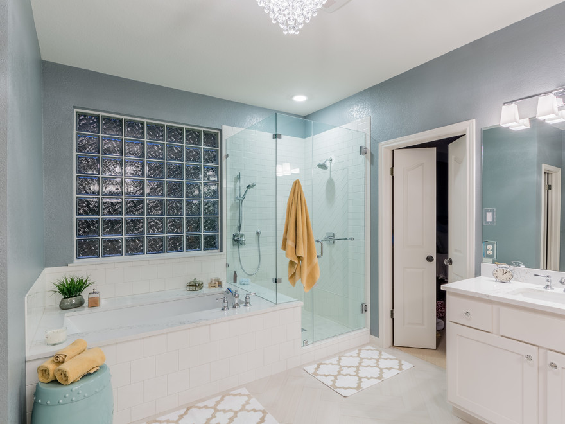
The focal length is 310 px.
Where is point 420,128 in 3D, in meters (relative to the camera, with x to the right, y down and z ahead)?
(1.25, -0.75, 2.79)

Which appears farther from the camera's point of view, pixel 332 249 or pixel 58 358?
pixel 332 249

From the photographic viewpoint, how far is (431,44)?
94.7 inches

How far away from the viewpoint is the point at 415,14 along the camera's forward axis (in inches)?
80.3

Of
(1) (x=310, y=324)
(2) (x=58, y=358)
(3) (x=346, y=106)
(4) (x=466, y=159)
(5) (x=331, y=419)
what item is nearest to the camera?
(2) (x=58, y=358)

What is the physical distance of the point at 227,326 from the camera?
247cm

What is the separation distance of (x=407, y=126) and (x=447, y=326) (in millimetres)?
1796

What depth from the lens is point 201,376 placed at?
7.69 ft

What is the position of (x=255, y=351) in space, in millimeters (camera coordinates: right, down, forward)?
(-225, 1156, 2600)

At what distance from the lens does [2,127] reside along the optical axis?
1324 millimetres

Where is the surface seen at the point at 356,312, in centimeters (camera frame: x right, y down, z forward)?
(77, 105, 325)

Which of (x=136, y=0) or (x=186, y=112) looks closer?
(x=136, y=0)

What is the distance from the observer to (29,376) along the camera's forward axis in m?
1.82

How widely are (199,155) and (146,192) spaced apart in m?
0.71

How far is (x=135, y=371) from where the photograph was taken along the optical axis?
212 centimetres

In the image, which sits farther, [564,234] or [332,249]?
[332,249]

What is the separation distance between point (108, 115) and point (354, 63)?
2.38 meters

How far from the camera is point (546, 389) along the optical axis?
61.8 inches

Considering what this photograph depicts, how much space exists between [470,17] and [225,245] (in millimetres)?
3009

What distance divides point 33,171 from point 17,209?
842 millimetres

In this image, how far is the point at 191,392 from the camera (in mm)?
2293

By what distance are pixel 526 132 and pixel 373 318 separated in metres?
2.14

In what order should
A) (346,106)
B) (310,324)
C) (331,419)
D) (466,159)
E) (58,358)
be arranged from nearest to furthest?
(58,358), (331,419), (466,159), (310,324), (346,106)
